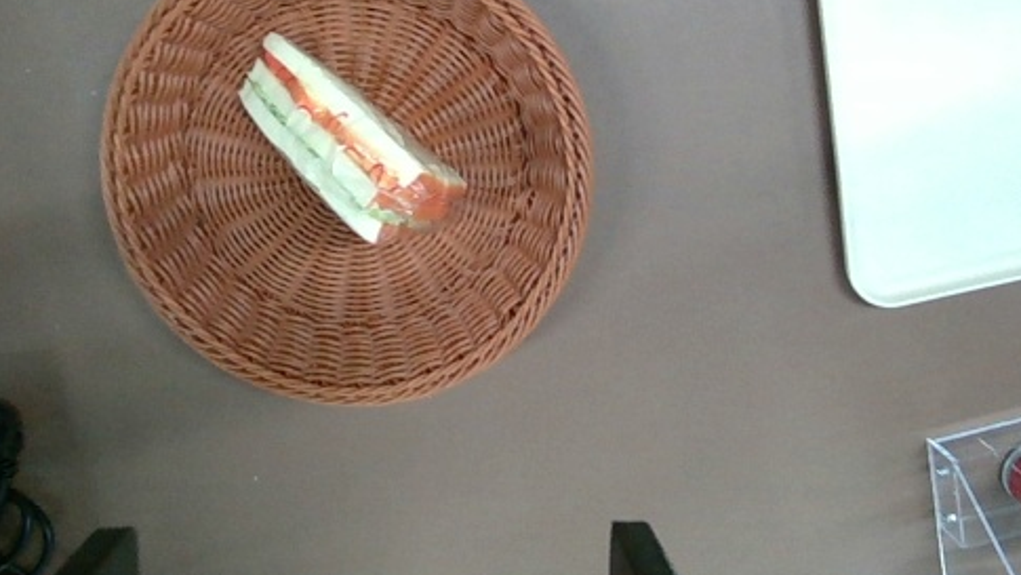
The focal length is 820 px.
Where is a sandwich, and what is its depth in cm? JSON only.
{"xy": [350, 140], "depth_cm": 43.7}
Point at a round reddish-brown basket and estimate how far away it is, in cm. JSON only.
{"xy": [173, 245], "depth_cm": 51.5}
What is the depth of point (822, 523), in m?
0.621
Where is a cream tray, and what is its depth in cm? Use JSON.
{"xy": [992, 100], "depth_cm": 55.4}
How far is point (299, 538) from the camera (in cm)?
60.1
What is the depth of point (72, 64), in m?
0.521
